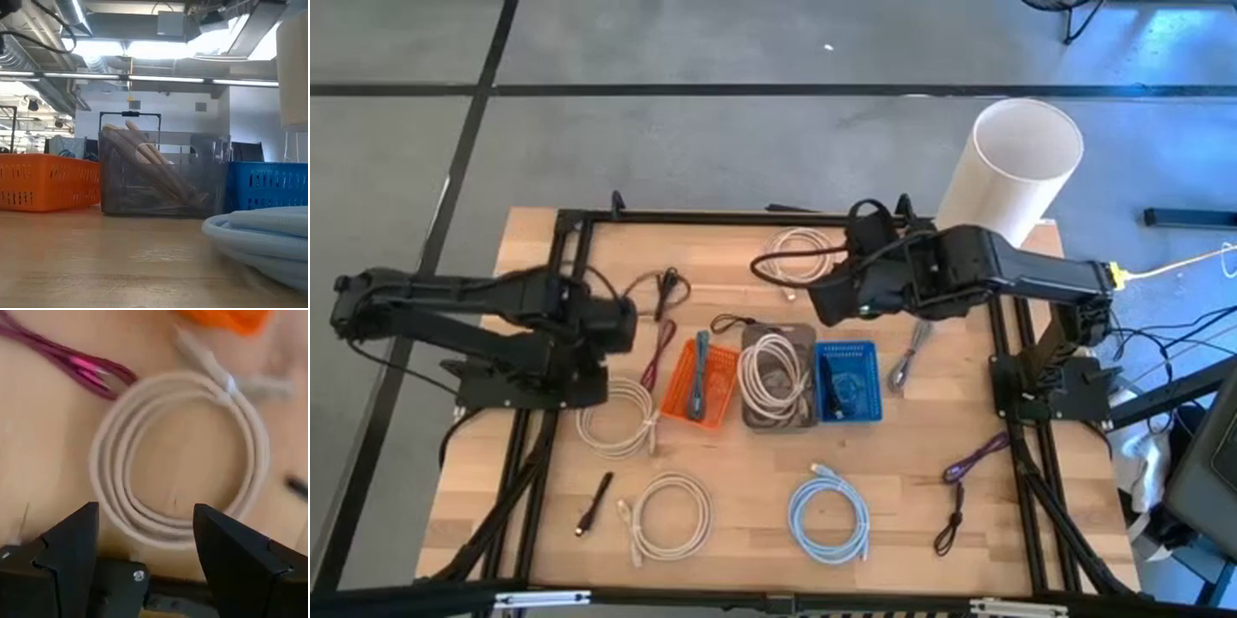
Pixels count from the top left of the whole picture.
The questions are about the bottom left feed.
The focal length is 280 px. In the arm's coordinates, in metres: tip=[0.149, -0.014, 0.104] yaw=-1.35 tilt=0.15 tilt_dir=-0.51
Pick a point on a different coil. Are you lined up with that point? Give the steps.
Different coil: at (180, 456)
Where the gripper would land: (118, 456)
Gap right in the picture ≈ 0.053 m
Gap up in the picture ≈ -0.003 m
Picture right, in the arm's axes = (cos(yaw), sin(yaw)) = (cos(-1.35), sin(-1.35)) = (0.219, -0.976)
Picture up, in the arm's axes = (-sin(yaw), cos(yaw)) = (0.976, 0.219)
Move = gap right × picture right + gap up × picture up = 0.053 × (0.219, -0.976) + (-0.003) × (0.976, 0.219) = (0.009, -0.052) m
New position = tip + move = (0.149, -0.014) + (0.009, -0.052) = (0.158, -0.066) m
Length of the move = √(0.009² + (-0.052)²) = 0.053 m
Lined up (within 0.02 m)? 0.053 ≥ 0.02, so no
